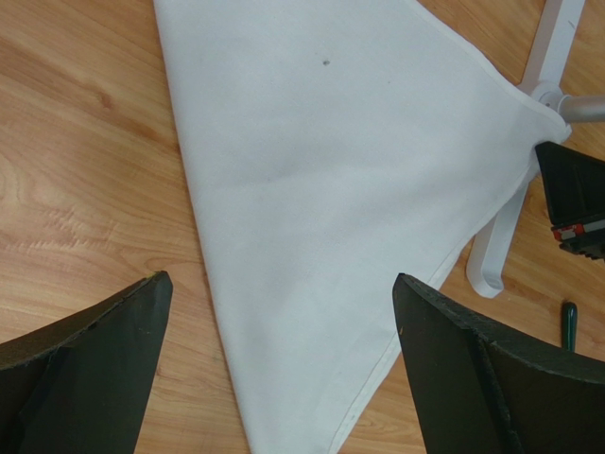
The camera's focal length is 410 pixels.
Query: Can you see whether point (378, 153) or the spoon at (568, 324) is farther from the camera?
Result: the spoon at (568, 324)
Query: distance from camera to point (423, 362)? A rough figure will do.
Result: ~12 cm
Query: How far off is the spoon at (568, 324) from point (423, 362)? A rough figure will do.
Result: ~49 cm
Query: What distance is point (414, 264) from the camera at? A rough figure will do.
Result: ~39 cm
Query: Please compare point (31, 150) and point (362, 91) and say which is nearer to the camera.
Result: point (31, 150)
